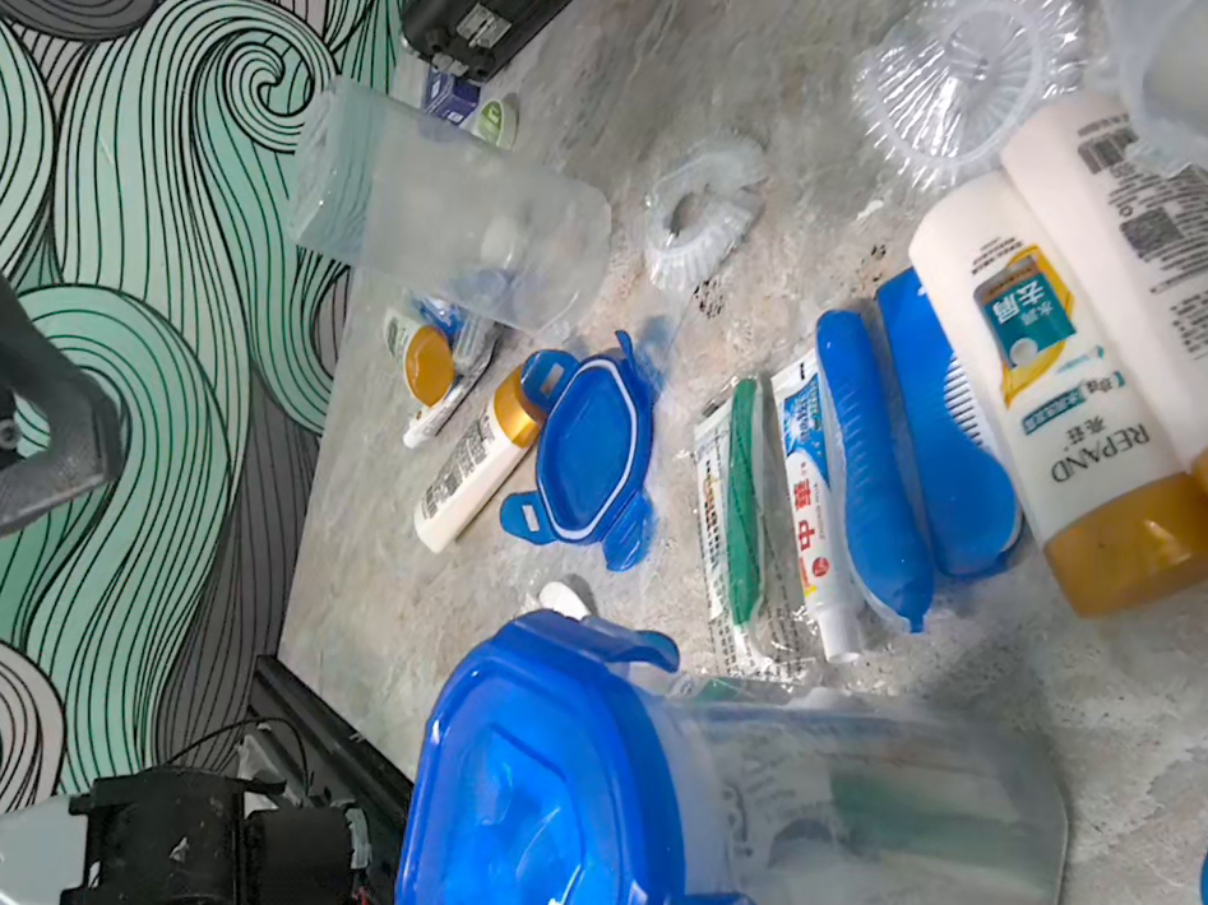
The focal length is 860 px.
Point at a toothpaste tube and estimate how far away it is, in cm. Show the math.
Location: (828, 585)
Opposite edges: (789, 365), (843, 657)
Apparent size = √((843 - 789)² + (657 - 365)²) = 297 px
Physical size ≈ 10.3 cm
Distance = focal length × physical size / apparent size = 860 × 10.3 / 297 = 29.8 cm
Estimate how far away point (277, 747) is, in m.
0.68
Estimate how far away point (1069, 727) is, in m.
0.23
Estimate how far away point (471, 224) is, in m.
0.41
